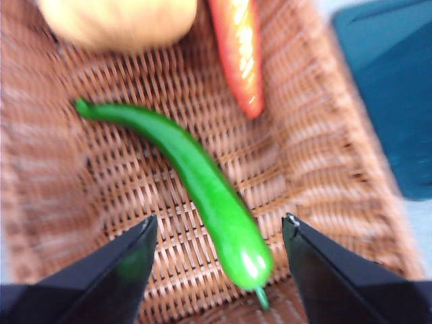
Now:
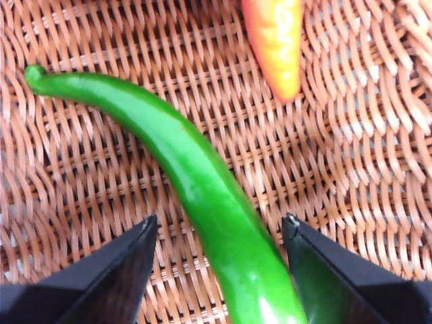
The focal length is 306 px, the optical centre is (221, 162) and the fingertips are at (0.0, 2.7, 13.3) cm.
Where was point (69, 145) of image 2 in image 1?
[104, 153]
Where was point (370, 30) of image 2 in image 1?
[304, 68]
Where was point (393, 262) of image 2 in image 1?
[335, 224]
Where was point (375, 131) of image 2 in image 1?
[314, 134]
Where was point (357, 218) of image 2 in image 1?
[310, 196]
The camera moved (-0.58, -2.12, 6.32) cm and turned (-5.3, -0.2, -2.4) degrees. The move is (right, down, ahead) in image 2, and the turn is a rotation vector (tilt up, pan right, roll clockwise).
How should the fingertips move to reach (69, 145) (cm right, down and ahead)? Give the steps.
In image 1: (104, 153)
Lens distortion: small
Without the rotation = (104, 153) rotated by (5.3, 0.2, 2.4) degrees = (105, 120)
Parallax in x = 105 - 69 = 36 px
Pixels from centre = 105 - 221 = -116 px
Depth = (focal length · move right - pixels from centre · move ahead) / parallax = (306 · (-0.58) - (-116) · 6.32) / 36 = (-177.48 - (-733.12)) / 36 = 555.64 / 36 = 15.4 cm
Right of the camera = (x - centre x) · depth / focal length = (69 - 221) · 15.4 / 306 = -7.6 cm
Down from the camera = (y - centre y) · depth / focal length = (145 - 162) · 15.4 / 306 = -0.9 cm
Offset = (right, down, depth) - fingertips = (-7.6, -0.9, 15.4) - (0.0, 2.7, 13.3) = (-7.6, -3.6, 2.1) cm
Between the fingers? no
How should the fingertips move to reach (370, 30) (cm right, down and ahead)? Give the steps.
In image 1: (304, 68)
Lens distortion: small
Without the rotation = (304, 68) rotated by (5.3, 0.2, 2.4) degrees = (313, 40)
Parallax in x = 313 - 370 = -57 px
Pixels from centre = 313 - 221 = 92 px
Depth = (focal length · move right - pixels from centre · move ahead) / parallax = (306 · (-0.58) - 92 · 6.32) / (-57) = (-177.48 - 581.44) / (-57) = -758.92 / (-57) = 13.3 cm
Right of the camera = (x - centre x) · depth / focal length = (370 - 221) · 13.3 / 306 = 6.5 cm
Down from the camera = (y - centre y) · depth / focal length = (30 - 162) · 13.3 / 306 = -5.7 cm
Offset = (right, down, depth) - fingertips = (6.5, -5.7, 13.3) - (0.0, 2.7, 13.3) = (6.5, -8.4, 0.0) cm
Between the fingers? no
